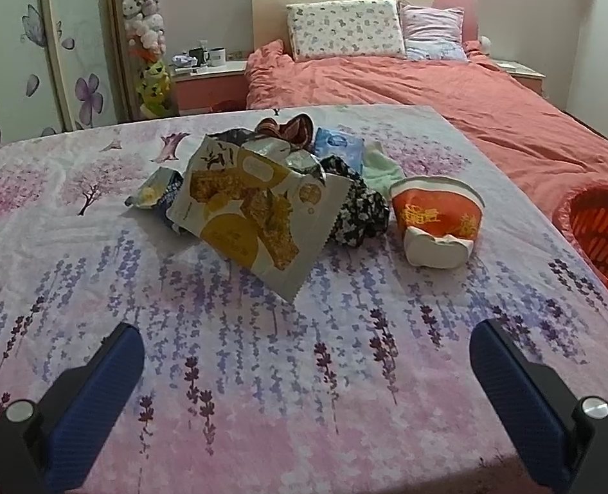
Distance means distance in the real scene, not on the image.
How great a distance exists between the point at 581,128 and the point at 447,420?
1663mm

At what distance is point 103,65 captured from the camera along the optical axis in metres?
1.898

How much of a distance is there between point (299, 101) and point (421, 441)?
1.395m

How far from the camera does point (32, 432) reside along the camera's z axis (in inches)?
2.46

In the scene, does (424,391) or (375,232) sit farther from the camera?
(375,232)

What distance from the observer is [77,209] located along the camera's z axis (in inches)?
15.53

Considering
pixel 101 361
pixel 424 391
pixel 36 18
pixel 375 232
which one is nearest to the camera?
pixel 101 361

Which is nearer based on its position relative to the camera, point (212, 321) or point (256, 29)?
point (212, 321)

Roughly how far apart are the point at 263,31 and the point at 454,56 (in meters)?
1.153

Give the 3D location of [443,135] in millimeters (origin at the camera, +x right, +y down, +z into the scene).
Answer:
(204, -161, 536)

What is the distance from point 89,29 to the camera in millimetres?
1645

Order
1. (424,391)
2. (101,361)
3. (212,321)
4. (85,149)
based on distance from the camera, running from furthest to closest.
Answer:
(85,149) → (212,321) → (424,391) → (101,361)

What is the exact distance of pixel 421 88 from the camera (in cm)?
164.6

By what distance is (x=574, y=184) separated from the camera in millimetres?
926

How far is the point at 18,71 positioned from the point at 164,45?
1102 millimetres

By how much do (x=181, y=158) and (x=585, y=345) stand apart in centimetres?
48.3

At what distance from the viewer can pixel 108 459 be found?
0.605 feet

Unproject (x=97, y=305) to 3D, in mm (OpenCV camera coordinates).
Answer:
(-163, 48, 281)

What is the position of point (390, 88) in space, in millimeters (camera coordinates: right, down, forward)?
(373, -677, 1579)

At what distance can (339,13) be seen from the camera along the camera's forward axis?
6.410 ft

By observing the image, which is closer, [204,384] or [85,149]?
[204,384]

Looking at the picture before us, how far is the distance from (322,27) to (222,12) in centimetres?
64.7

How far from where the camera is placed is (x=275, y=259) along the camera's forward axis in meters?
0.288
